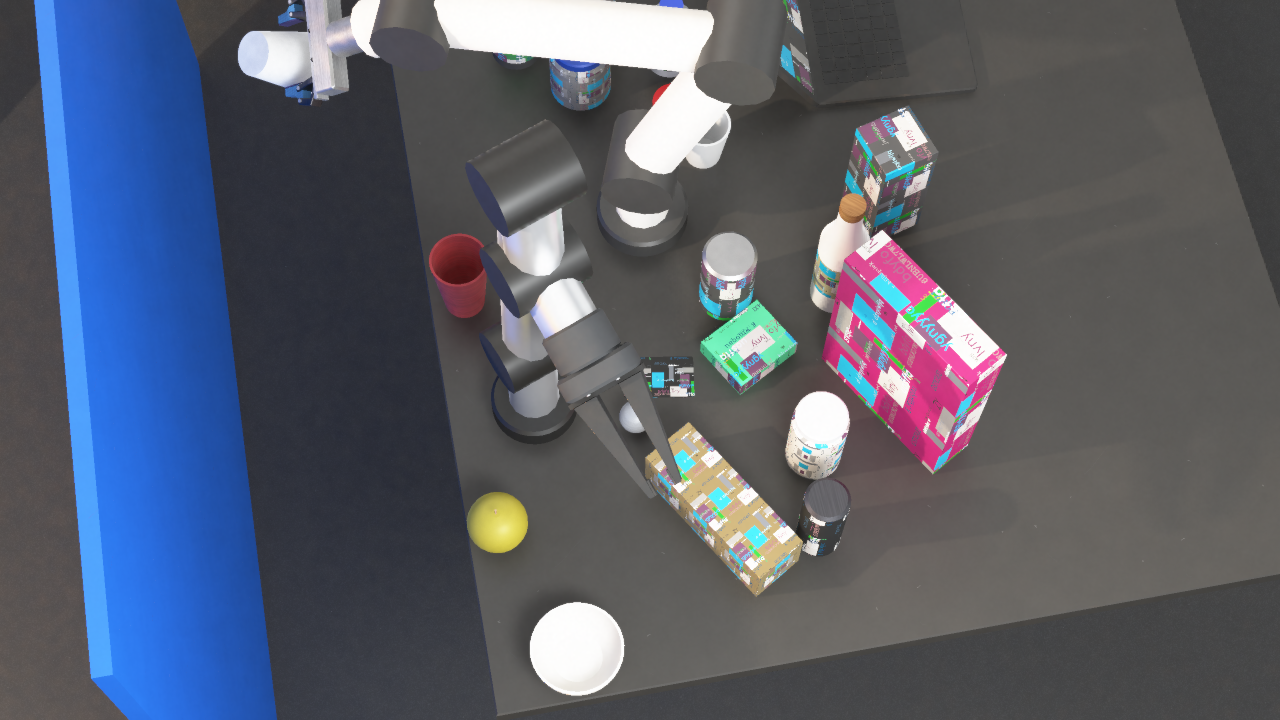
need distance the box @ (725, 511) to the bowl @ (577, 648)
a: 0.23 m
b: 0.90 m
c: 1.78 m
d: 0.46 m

a

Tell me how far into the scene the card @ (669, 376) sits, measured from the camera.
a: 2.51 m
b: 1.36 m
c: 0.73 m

a

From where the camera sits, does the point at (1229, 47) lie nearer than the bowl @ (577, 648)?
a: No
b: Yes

a

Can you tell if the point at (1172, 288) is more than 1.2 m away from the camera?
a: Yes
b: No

a

